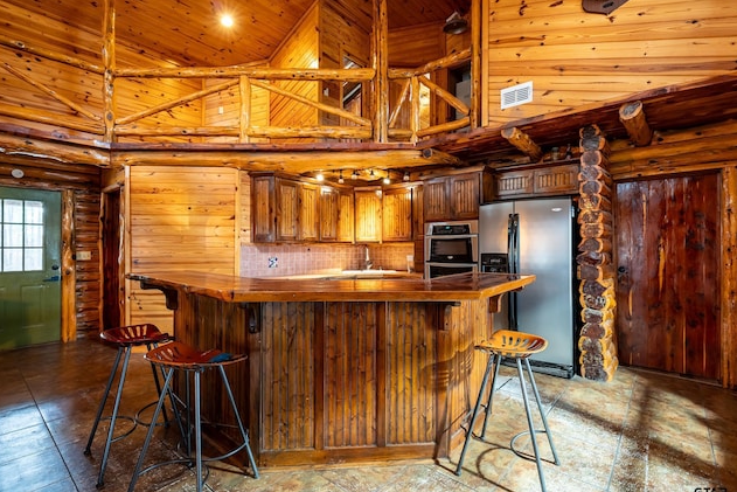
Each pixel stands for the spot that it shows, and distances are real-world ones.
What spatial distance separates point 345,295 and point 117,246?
5.32 metres

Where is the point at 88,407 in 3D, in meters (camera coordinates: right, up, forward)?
(-2.44, -1.40, 3.14)

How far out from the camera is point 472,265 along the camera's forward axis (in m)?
4.54

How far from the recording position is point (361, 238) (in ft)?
20.6

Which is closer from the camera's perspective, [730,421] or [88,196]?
[730,421]

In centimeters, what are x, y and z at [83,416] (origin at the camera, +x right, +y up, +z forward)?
(-234, -140, 295)

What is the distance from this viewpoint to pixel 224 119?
639cm

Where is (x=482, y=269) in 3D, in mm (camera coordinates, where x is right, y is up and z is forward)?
(1404, -287, 4431)

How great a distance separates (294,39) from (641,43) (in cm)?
465

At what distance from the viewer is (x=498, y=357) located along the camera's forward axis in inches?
95.8

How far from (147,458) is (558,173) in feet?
15.0

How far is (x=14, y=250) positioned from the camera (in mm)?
4957

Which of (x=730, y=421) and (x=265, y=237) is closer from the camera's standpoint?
(x=730, y=421)

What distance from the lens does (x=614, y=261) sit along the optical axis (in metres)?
4.22

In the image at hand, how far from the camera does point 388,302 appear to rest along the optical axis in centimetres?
229

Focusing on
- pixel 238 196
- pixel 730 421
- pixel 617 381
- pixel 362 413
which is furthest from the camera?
pixel 238 196

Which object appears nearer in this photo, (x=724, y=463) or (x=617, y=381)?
(x=724, y=463)

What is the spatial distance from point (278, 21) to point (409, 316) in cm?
531

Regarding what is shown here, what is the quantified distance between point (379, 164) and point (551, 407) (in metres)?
3.25

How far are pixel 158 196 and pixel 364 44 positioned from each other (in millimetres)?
4144

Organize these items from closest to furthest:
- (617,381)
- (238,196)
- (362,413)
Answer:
(362,413) → (617,381) → (238,196)

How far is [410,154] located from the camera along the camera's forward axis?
439 cm

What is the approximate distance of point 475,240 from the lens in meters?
4.52
